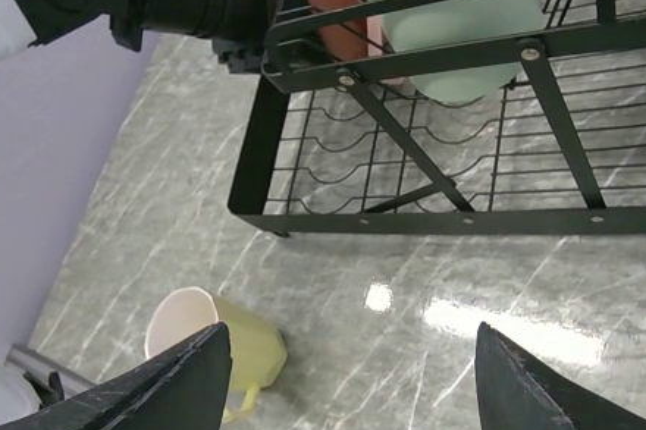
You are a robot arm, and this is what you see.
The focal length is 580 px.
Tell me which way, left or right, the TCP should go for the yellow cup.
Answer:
left
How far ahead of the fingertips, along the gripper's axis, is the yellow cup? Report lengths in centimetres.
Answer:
21.3
